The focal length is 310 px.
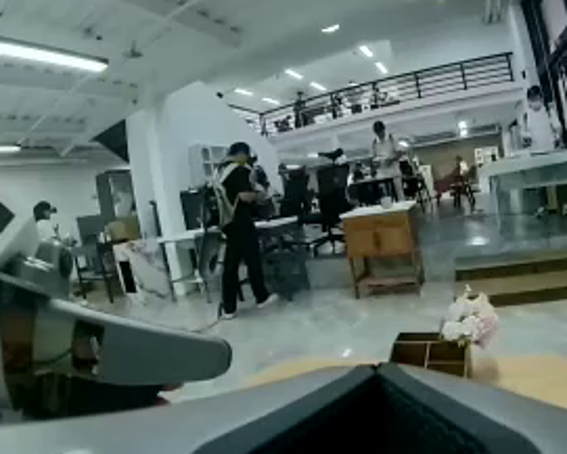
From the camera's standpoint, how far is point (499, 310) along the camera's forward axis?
5.565 ft

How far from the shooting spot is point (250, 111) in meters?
5.680

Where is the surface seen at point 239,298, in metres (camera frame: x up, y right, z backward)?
(-0.738, -0.470, -3.376)

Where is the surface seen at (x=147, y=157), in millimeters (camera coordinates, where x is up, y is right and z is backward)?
(941, -1945, -4491)

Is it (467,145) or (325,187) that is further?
(467,145)

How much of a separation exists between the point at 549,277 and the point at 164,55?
13.909ft

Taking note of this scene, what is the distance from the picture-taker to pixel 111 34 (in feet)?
8.864

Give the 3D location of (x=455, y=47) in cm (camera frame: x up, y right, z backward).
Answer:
(294.1, 260.7, -409.8)

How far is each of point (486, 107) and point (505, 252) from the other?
318.0 cm

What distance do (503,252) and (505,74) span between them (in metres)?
3.575

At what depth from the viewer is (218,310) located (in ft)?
10.185

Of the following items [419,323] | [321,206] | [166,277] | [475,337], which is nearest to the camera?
[475,337]

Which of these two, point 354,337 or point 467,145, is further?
point 467,145

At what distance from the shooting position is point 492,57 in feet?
12.448

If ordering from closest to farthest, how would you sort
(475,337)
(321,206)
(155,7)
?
(475,337), (155,7), (321,206)

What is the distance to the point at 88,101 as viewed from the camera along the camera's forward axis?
14.149ft

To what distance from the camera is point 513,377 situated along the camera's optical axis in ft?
1.885

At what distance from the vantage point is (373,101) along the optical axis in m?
4.817

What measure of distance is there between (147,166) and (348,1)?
3.412 meters

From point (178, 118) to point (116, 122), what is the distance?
98.2cm

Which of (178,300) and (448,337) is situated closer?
(448,337)

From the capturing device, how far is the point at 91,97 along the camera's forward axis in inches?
151.53

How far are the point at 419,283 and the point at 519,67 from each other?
161.25 inches
